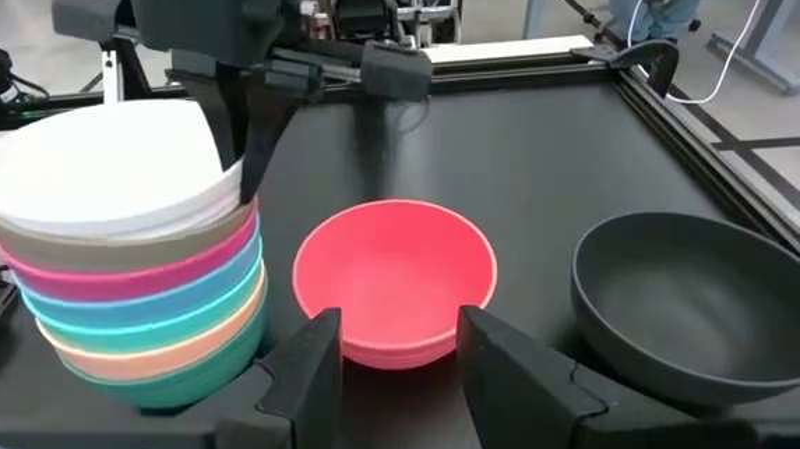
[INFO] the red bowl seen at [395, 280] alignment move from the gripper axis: right: 0.024 m, then down: 0.108 m
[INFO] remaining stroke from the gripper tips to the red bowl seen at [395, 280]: 0.259 m
